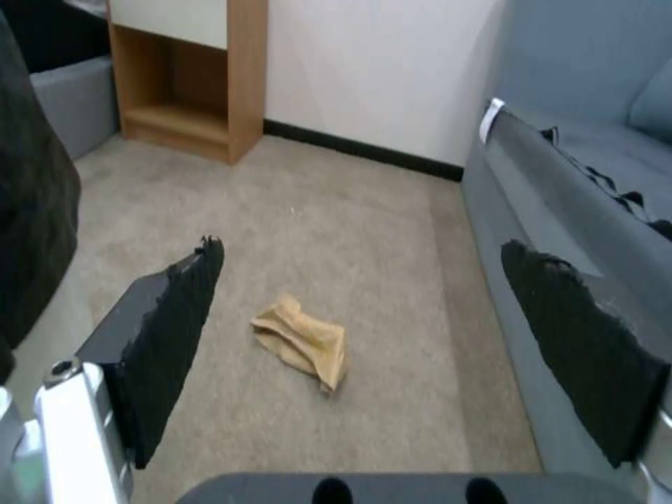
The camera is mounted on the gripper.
Q: Check: pixel (598, 64) nearer than 20 inches to camera?
A: no
Q: Check: pixel (231, 320) nearer than 12 inches to camera?
A: no
Q: Check: the tan paper near (302, 341) nearer than 13 inches to camera?
A: no
Q: Check: pixel (128, 274) nearer than 20 inches to camera?
A: no
Q: Check: pixel (453, 78) nearer than 100 inches to camera?
A: yes
Q: Check: pixel (626, 81) nearer than 20 inches to camera?
A: no
Q: Say the depth of pixel (321, 192).
A: 44 inches
